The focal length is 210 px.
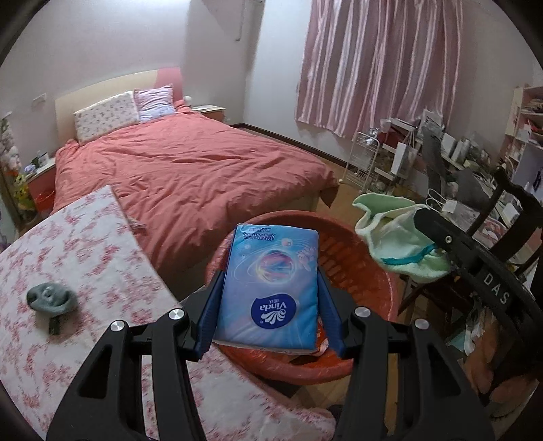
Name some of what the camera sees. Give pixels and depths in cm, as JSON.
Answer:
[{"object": "blue Vinda tissue pack", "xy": [272, 288], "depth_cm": 10.0}]

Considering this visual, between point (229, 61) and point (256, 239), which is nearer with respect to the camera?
point (256, 239)

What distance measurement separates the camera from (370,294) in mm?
318

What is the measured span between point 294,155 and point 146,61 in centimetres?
203.0

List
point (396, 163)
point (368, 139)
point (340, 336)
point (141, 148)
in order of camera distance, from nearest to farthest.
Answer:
point (340, 336) < point (141, 148) < point (396, 163) < point (368, 139)

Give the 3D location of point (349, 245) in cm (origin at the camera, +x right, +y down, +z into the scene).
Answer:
(14.5, 4.4, 36.4)

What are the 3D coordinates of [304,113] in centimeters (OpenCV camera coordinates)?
(42.3, -133.4, 231.5)

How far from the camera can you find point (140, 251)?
0.256m

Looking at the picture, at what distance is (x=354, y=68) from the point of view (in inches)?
64.52

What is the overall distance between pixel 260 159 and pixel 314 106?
5.335 ft

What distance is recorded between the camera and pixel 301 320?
9.2 centimetres

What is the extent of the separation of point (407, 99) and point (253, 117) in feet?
7.194

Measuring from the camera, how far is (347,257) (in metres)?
0.374

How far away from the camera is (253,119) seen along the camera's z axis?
2.939 m

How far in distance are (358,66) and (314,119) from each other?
2.884 feet

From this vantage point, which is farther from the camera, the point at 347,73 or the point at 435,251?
the point at 347,73

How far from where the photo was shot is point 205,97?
2.346 m

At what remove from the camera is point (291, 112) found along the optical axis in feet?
8.174
